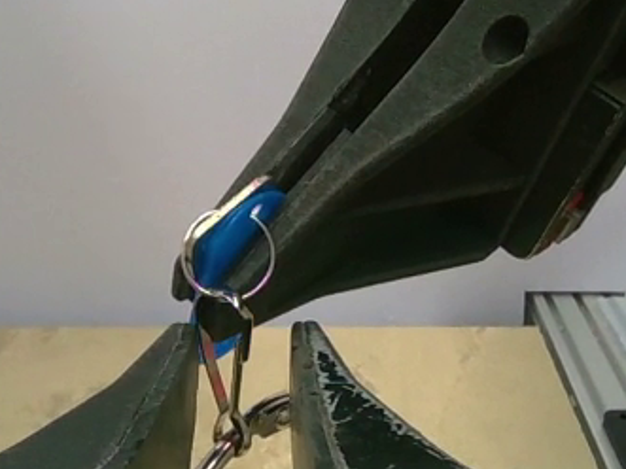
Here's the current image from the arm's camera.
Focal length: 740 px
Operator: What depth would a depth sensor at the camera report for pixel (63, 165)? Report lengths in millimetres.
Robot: 746 mm.
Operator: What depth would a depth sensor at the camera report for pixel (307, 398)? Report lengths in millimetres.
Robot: 104 mm.
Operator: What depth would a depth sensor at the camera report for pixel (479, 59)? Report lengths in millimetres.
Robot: 137 mm.
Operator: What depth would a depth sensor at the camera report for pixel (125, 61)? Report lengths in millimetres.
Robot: 699 mm.
